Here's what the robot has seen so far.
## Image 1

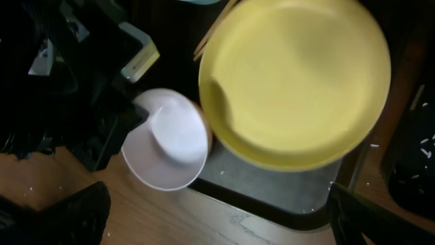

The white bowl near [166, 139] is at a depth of 306 millimeters.
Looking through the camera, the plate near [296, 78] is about 238 millimeters away.
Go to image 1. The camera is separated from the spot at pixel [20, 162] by 443 millimeters.
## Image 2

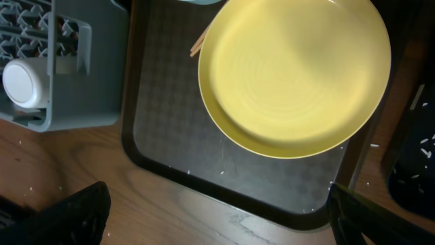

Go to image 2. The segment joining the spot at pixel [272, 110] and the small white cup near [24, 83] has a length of 281 millimeters.
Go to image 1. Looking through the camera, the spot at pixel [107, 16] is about 192 millimeters away.
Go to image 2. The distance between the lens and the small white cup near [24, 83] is 246 millimeters.
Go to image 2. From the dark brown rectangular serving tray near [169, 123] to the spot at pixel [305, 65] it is 183 millimeters.
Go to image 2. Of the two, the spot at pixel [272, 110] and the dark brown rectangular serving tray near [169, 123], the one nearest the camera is the spot at pixel [272, 110].
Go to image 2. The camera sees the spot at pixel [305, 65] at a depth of 233 millimeters.
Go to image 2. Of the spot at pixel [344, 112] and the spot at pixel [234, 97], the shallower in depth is the spot at pixel [344, 112].
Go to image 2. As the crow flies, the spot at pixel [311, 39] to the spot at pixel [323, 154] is 122 millimeters.
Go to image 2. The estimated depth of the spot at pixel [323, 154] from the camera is 239 millimeters.
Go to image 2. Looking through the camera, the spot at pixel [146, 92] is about 311 millimeters away.
